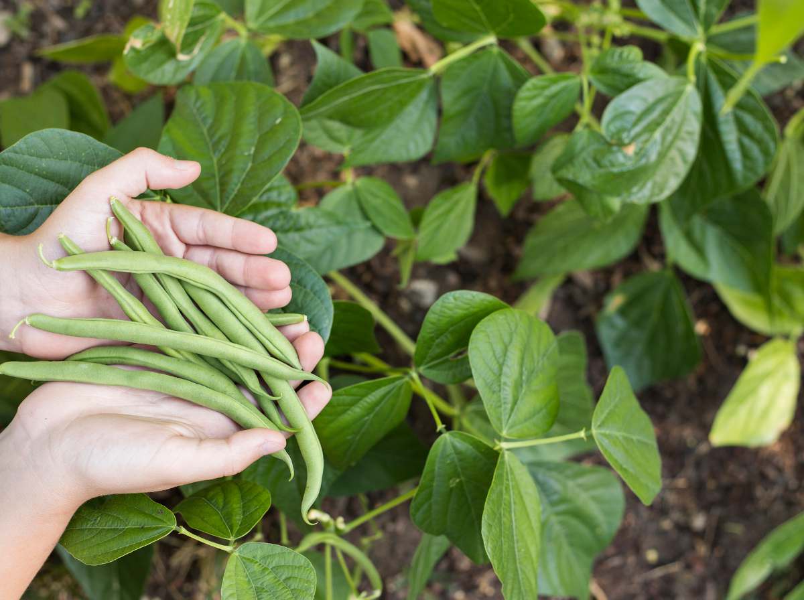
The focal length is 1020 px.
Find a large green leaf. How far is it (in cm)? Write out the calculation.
Position in the image: (639, 144)
Edges: (576, 193), (697, 96)
Span in pixels = sqrt((697 - 576)**2 + (193 - 96)**2) = 155 px
Actual span ~ 8.3 cm
Distance from the camera = focal length * actual span / span in pixels = 1020 * 8.3 / 155 = 54.6 cm
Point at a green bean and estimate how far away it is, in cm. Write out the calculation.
Position in the image: (165, 339)
Edges: (21, 321), (322, 381)
Span in pixels = sqrt((322 - 21)**2 + (381 - 321)**2) = 307 px
Actual span ~ 13.9 cm
Distance from the camera = focal length * actual span / span in pixels = 1020 * 13.9 / 307 = 46.2 cm
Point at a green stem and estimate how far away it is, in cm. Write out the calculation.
Position in the image: (542, 441)
Edges: (495, 446), (585, 434)
Span in pixels = sqrt((585 - 495)**2 + (446 - 434)**2) = 91 px
Actual span ~ 4.3 cm
Distance from the camera = focal length * actual span / span in pixels = 1020 * 4.3 / 91 = 48.2 cm
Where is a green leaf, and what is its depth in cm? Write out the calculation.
Position in the image: (727, 140)
Edges: (719, 197), (735, 75)
Span in pixels = sqrt((735 - 719)**2 + (197 - 75)**2) = 123 px
Actual span ~ 6.8 cm
Distance from the camera = focal length * actual span / span in pixels = 1020 * 6.8 / 123 = 56.4 cm
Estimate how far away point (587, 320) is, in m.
0.757
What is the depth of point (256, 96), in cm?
50.3
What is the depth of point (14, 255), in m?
0.465
